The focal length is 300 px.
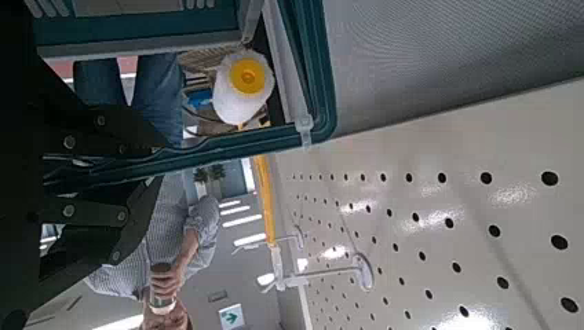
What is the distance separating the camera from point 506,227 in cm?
15.2

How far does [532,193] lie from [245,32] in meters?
0.245

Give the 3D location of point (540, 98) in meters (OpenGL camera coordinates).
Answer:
(0.106, 0.030, -0.127)

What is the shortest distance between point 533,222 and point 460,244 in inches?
1.86

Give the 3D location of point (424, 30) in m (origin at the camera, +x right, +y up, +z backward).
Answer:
(0.093, 0.098, -0.210)

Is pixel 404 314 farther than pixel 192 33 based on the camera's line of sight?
No

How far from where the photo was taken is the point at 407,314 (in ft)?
0.806

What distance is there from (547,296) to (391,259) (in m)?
0.116

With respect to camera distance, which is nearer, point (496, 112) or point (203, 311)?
point (496, 112)

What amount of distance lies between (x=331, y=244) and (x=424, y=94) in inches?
8.08

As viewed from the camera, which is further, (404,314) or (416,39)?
(404,314)

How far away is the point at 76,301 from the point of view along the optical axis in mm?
3056

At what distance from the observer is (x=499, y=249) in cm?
15.7

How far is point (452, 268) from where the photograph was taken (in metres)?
0.190

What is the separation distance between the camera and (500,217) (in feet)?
0.504

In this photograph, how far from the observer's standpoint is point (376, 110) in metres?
0.278

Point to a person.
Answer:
(172, 261)

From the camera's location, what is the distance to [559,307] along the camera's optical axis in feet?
0.446
